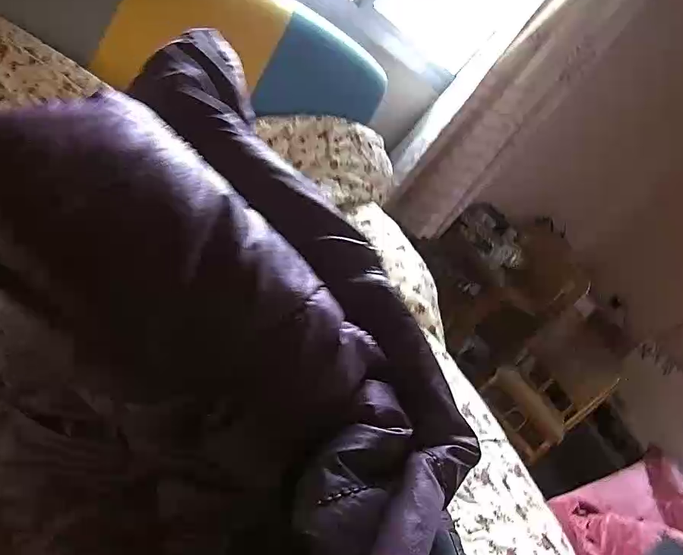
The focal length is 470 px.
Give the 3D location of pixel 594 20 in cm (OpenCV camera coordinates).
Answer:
(85.7, -95.4, 129.8)

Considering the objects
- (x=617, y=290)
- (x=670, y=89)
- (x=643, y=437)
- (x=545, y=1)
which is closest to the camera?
(x=545, y=1)

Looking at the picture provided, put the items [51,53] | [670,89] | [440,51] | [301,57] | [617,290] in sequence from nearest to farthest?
[51,53] → [301,57] → [440,51] → [670,89] → [617,290]

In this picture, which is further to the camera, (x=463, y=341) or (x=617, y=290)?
(x=617, y=290)

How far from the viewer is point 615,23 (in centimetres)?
132.4

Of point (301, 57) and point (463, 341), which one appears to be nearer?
point (301, 57)

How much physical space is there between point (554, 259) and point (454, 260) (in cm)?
59.3

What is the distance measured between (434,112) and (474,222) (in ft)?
1.779

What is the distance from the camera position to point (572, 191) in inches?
84.61

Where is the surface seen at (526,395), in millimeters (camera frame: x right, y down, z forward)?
(664, 403, 1553)

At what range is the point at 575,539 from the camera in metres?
0.694

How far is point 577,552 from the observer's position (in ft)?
2.202

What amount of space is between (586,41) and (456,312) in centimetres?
117.7

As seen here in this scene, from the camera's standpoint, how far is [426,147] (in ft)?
4.792

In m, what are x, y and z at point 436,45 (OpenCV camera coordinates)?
(0.330, -0.849, 1.526)

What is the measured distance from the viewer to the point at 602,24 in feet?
4.315

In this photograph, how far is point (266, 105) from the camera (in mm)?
1074

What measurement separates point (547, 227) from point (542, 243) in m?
0.116

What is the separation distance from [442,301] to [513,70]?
94.2cm

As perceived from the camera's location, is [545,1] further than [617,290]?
No

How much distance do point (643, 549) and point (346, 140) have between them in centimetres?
120.1

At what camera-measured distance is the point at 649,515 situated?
1095 mm

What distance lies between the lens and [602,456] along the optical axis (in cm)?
194.5
